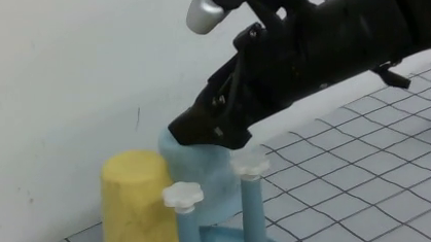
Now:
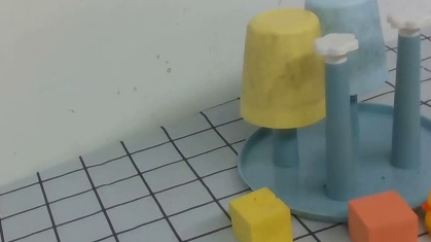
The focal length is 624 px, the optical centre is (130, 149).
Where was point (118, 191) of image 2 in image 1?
out of view
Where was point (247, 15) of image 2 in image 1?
[106, 143]
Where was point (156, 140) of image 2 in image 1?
out of view
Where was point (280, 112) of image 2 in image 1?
out of view
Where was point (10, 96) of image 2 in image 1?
out of view
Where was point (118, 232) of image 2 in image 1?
out of view
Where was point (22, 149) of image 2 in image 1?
out of view
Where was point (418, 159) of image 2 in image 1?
out of view
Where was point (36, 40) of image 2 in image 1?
out of view
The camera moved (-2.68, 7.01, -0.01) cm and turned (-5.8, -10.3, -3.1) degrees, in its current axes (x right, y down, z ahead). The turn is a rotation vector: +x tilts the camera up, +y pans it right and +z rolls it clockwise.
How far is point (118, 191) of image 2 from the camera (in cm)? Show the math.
In image 1: out of view, so can't triangulate
Estimated depth ≈ 60.0 cm
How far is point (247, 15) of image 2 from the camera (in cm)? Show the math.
In image 1: (106, 143)
Lens distortion: small
Without the rotation = (106, 143) rotated by (5.8, 10.3, 3.1) degrees = (221, 81)
Shift in y = 81 - 15 = 66 px
Pixels from centre = 81 - 149 = -68 px
Depth = (focal length * move down - pixels from centre * move ahead) / shift = (624 * 7.01 - (-68) * (-0.01)) / 66 = (4374.24 - 0.68) / 66 = 4373.56 / 66 = 66.3 cm
